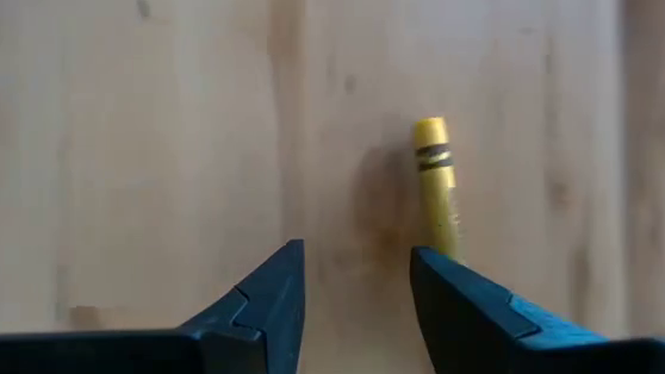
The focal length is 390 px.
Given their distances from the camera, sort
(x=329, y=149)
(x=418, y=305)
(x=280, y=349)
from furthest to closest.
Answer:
(x=329, y=149) > (x=418, y=305) > (x=280, y=349)

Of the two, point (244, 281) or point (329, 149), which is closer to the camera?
point (244, 281)

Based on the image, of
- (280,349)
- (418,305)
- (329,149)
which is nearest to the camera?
(280,349)

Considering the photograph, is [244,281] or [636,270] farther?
[636,270]

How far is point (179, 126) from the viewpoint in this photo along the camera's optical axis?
13.0 cm

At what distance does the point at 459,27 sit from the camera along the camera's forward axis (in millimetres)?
113

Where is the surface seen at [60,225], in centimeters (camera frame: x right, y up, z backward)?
(-9.9, -1.4, -13.8)

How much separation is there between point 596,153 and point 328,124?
0.075 m

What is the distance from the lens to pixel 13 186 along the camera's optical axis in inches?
5.61

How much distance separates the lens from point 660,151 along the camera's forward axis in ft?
0.334

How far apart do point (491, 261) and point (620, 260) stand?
0.033m

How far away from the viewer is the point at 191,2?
13.0 centimetres

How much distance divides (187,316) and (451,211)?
0.091m

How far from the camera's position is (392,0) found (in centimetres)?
11.7

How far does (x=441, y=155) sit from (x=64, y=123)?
132 mm

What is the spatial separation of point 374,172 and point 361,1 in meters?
0.052

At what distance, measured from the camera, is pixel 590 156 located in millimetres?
105

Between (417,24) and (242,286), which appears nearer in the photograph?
(242,286)

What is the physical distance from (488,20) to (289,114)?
0.212 feet

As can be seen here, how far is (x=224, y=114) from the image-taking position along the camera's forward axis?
0.126m

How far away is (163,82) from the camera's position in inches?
5.16

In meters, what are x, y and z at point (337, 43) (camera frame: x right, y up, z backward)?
(0.002, 0.044, -0.120)

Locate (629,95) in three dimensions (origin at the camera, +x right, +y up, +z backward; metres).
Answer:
(0.080, 0.025, -0.104)
